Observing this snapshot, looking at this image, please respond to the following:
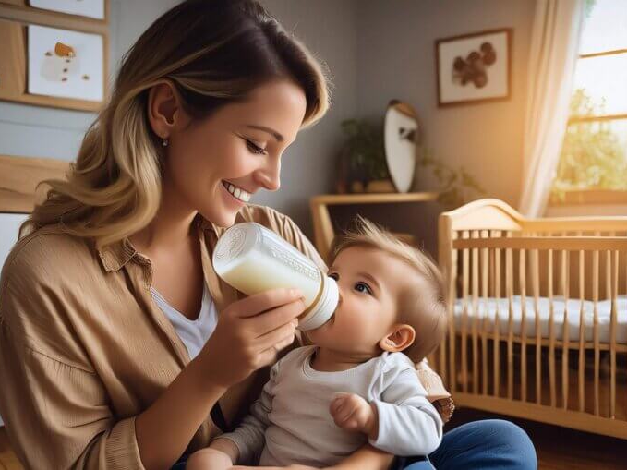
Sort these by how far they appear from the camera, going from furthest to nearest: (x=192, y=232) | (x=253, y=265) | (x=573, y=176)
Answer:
(x=573, y=176) → (x=192, y=232) → (x=253, y=265)

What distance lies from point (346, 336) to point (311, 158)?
265 cm

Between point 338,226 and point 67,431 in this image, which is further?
point 338,226

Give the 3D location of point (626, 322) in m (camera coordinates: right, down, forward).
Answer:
(1.05, 0.29, 1.99)

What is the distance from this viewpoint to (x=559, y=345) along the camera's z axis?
2.11 m

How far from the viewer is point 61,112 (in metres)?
2.53

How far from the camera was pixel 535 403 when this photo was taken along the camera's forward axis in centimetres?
222

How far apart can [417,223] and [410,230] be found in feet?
0.21

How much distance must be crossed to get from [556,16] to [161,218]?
2593mm

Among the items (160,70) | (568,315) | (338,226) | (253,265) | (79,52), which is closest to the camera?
(253,265)

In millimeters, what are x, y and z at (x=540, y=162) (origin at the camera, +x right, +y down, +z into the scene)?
(1142, -367, 3000)

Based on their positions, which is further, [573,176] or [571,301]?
[573,176]

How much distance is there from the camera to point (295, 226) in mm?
1370

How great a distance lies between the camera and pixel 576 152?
3.08 meters

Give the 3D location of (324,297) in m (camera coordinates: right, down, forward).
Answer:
(0.02, 0.09, 0.90)

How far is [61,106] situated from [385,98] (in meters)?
1.95

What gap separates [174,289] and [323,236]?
6.94 ft

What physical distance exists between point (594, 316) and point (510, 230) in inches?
34.7

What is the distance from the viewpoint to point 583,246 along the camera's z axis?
2049mm

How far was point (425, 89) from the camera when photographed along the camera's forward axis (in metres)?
3.59

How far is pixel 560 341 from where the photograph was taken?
2.12 metres

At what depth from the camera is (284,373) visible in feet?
3.60

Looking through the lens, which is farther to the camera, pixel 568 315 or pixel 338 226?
pixel 338 226
